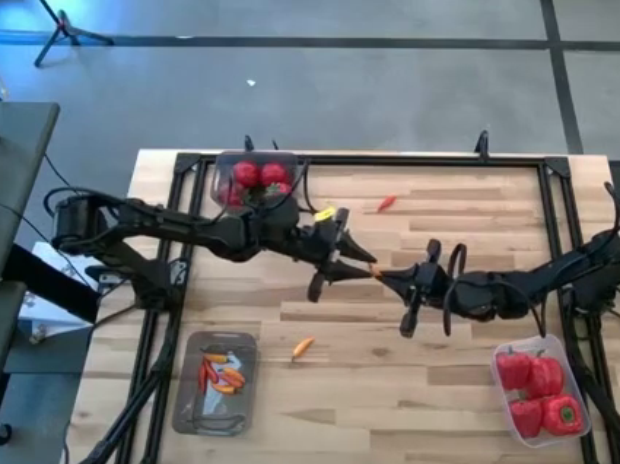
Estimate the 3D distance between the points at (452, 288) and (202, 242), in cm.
43.5
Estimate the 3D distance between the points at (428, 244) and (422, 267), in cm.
7.7
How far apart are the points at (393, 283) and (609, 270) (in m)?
0.39
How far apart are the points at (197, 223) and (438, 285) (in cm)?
41.1
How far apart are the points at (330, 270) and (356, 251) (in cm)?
7.0
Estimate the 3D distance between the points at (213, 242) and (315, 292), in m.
0.19
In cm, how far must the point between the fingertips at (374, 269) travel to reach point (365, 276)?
2.2
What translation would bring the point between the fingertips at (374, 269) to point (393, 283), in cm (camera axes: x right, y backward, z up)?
3.4, 0.2, -2.6
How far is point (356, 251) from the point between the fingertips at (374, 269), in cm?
4.5
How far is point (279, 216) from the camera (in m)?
0.75
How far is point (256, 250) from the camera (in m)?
0.80
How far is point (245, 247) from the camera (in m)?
0.80
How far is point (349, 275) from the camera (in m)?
0.84
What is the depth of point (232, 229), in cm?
80.0
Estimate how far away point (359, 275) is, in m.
0.83
